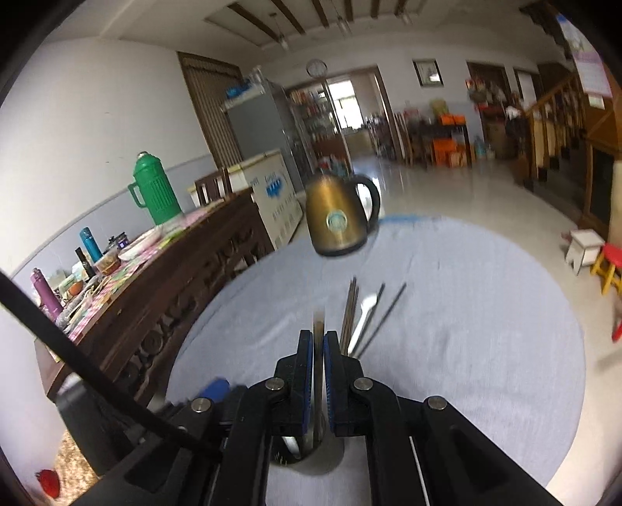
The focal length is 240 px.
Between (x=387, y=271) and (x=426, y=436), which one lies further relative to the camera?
(x=387, y=271)

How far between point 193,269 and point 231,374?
32.9cm

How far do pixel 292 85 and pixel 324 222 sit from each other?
4278 millimetres

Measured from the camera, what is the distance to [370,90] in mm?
3327

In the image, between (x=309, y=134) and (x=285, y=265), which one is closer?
(x=285, y=265)

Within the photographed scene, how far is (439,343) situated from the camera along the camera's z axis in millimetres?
323

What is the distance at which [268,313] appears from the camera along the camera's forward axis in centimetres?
51.6

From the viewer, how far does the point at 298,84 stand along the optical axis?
3.278 meters

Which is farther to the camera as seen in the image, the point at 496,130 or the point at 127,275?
the point at 496,130

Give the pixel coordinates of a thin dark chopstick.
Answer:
(318, 331)

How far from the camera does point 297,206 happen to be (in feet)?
8.624

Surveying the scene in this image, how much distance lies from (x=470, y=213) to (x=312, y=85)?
3496mm

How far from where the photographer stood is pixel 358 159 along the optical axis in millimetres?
4390

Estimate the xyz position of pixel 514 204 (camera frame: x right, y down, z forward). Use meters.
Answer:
(2.003, -0.700, 1.700)

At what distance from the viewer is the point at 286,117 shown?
8.329 feet

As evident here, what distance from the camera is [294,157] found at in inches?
102.87

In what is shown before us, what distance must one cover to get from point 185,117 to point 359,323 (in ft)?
7.958

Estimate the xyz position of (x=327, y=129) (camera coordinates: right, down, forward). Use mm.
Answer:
(228, -2654, 3792)
